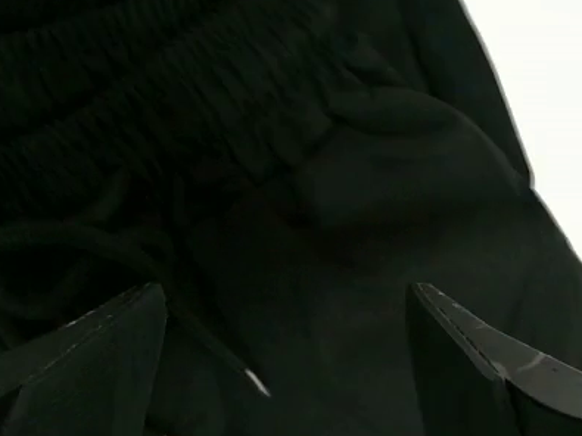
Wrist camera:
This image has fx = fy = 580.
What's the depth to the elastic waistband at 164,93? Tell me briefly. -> Looking through the camera, the elastic waistband at 164,93 is about 0.173 meters away.
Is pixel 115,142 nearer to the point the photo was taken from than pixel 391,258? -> yes
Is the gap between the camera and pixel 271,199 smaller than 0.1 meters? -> no
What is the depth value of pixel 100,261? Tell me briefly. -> The z-distance from the camera to pixel 100,261 is 0.175 meters.
